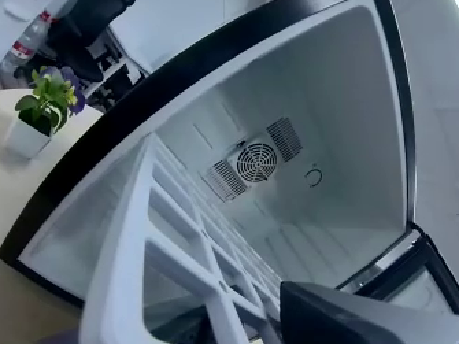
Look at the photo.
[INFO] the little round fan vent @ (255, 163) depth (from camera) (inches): 15.6
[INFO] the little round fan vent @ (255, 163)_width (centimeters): 8.3
